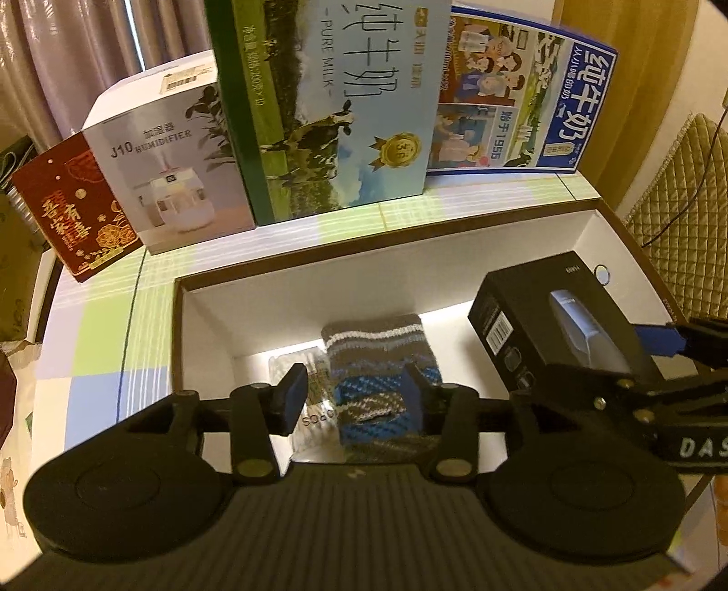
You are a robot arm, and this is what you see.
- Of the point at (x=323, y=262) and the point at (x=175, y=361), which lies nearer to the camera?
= point at (x=175, y=361)
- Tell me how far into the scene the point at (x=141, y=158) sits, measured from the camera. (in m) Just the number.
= 0.249
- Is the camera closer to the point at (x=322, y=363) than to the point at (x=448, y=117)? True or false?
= True
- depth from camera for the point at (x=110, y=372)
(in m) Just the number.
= 0.264
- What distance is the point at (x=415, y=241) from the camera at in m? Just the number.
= 0.215
